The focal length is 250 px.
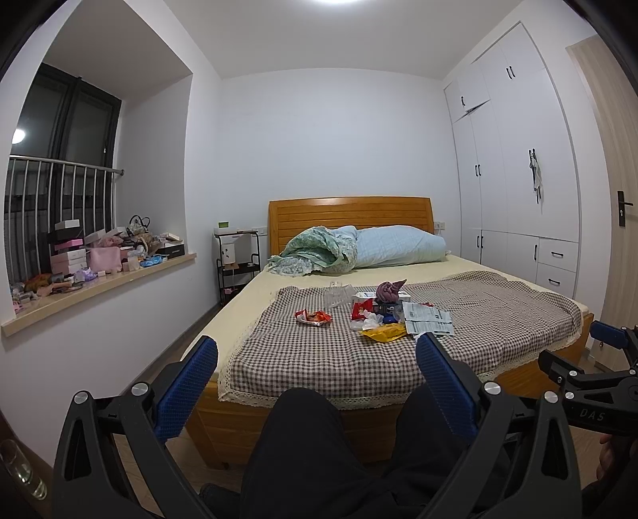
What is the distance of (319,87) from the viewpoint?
86.06 inches

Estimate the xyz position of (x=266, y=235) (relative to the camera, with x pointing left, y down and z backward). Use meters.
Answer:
(0.496, -0.349, -2.431)

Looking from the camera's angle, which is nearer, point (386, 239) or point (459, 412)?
point (459, 412)

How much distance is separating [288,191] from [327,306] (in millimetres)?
1713

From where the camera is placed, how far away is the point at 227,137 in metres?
2.214

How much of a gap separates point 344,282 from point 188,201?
1.349m

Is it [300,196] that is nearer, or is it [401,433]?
[401,433]

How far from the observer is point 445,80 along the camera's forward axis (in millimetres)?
2075

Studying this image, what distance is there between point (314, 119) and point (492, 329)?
2.479 metres

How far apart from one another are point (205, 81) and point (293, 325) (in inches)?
96.02

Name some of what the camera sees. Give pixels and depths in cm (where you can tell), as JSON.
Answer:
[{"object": "wooden bed", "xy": [239, 419], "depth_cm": 53.9}, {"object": "black side shelf", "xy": [237, 264], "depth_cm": 222.7}, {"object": "yellow packet", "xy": [384, 331], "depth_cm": 66.3}, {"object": "cluttered windowsill", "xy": [100, 280]}, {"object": "red wrapper", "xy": [313, 317], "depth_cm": 82.0}, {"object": "pillow", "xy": [399, 250], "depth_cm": 179.6}]

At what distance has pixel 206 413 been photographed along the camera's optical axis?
0.540m

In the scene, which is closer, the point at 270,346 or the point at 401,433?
the point at 401,433

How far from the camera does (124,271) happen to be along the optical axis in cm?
109.9

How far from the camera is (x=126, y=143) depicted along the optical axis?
1.515m

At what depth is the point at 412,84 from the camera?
2.206 metres

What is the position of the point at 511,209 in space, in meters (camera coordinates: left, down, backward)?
(-1.708, -0.532, -1.616)

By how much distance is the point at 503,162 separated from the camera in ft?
5.180
